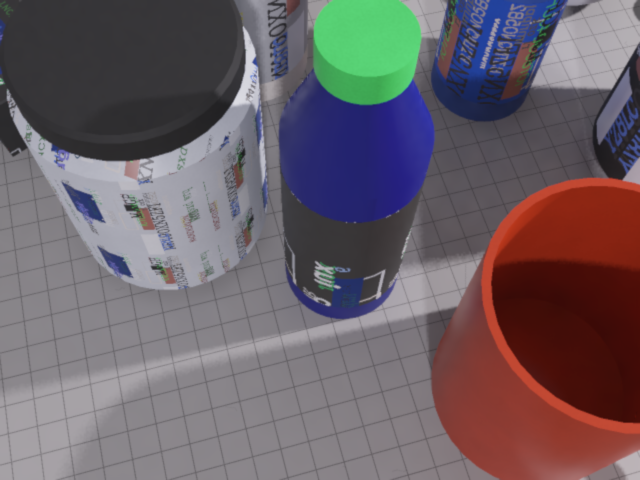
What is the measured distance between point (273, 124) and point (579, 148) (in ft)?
0.51

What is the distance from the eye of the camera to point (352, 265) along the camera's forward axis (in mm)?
303

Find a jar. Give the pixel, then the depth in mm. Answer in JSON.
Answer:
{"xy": [144, 129], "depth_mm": 252}

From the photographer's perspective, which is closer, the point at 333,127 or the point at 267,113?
the point at 333,127

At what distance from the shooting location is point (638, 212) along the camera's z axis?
275mm

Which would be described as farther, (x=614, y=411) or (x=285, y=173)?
(x=614, y=411)

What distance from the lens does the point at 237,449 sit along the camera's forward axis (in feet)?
1.09

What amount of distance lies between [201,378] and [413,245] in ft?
0.38

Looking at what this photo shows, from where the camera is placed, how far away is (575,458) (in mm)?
269

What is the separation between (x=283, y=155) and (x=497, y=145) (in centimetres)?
17.1

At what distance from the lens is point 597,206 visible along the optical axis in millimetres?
279

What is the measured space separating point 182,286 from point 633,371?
197mm

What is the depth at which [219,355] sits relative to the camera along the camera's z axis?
0.35 metres

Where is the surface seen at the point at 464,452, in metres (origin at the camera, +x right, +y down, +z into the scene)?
(0.060, 0.088, 0.330)

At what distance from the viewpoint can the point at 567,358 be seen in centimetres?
34.8

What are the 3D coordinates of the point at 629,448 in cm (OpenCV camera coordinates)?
(9.9, 6.6, 25.3)

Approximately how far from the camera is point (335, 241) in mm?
285
